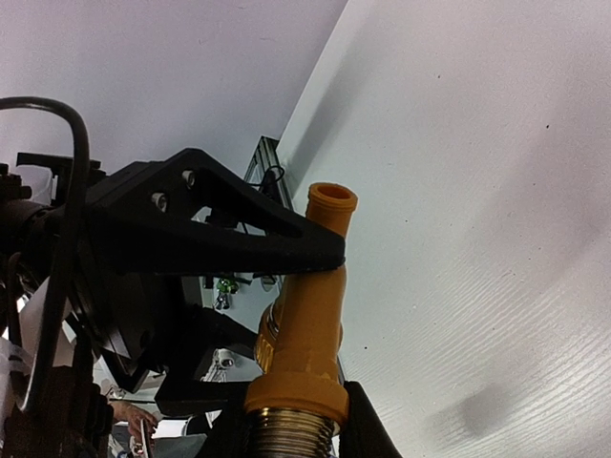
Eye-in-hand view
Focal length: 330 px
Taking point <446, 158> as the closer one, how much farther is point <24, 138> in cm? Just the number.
26.5
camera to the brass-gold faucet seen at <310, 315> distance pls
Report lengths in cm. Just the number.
9.8
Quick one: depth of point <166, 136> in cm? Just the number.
67.2
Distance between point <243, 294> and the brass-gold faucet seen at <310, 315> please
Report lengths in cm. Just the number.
68.7
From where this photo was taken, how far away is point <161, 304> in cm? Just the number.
15.2
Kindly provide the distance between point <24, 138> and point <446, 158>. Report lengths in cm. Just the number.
83.7
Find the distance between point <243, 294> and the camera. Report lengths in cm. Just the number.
76.0
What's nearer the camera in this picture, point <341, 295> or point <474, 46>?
point <341, 295>
